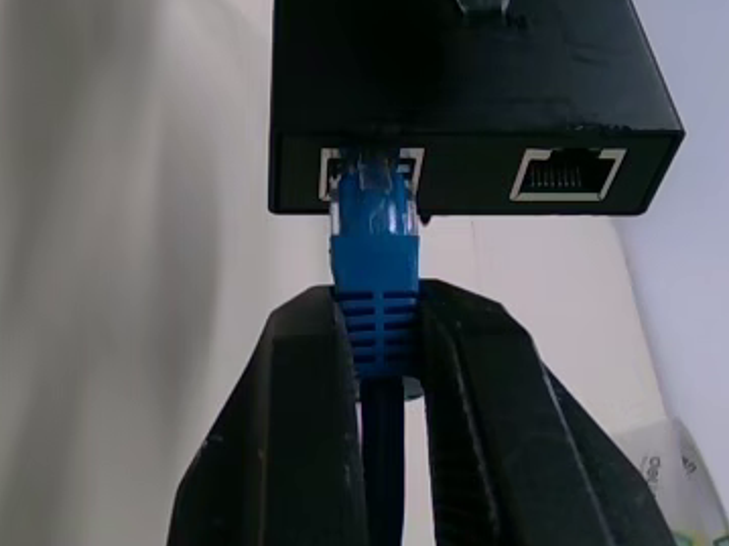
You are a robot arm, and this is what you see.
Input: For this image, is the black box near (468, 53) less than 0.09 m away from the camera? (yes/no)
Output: no
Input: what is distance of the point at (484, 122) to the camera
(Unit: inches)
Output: Depth: 4.3 in.
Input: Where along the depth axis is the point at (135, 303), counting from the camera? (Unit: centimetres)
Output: Roughly 19.6 cm from the viewpoint.
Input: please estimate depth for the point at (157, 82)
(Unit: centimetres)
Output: That's 23.8 cm.
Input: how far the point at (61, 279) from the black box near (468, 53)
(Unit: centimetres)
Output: Best guess: 11.0 cm.
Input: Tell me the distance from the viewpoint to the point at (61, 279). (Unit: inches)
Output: Estimated at 6.9 in.
